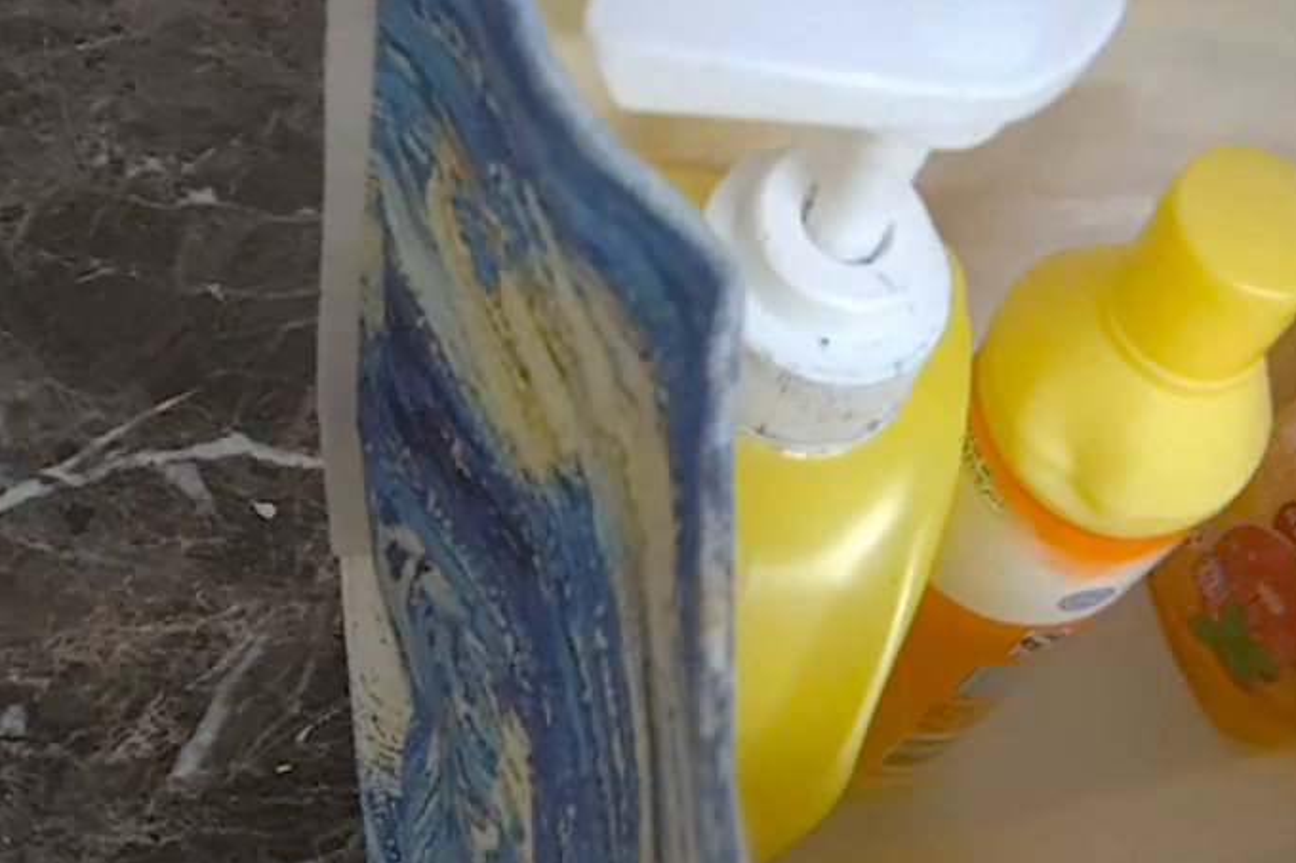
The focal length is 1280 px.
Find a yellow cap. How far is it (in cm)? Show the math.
Location: (1230, 265)
Endpoints: (1159, 208), (1284, 327)
Apparent size = sqrt((1284 - 1159)^2 + (327 - 208)^2) = 173 px
True size ≈ 2.5 cm
Depth = focal length * true size / apparent size = 1280 * 2.5 / 173 = 18.5 cm
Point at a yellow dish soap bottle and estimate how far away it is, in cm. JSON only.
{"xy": [873, 27], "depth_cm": 12.3}
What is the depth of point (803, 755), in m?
0.20
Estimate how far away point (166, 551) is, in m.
0.37
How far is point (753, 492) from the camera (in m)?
0.17
